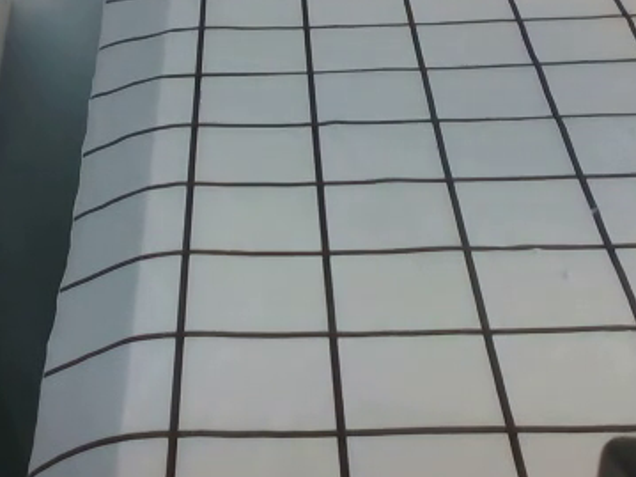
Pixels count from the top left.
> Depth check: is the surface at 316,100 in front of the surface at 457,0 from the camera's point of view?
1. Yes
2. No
1
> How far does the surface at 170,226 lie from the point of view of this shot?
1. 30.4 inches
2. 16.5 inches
2
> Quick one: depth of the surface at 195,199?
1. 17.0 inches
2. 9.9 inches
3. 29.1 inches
1
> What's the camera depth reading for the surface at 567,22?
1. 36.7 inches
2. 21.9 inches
2
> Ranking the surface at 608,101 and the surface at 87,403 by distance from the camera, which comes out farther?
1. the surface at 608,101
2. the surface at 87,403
1
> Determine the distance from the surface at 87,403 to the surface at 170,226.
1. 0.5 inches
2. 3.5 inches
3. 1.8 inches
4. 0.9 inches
2
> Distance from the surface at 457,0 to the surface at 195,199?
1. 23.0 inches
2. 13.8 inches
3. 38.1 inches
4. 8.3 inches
4
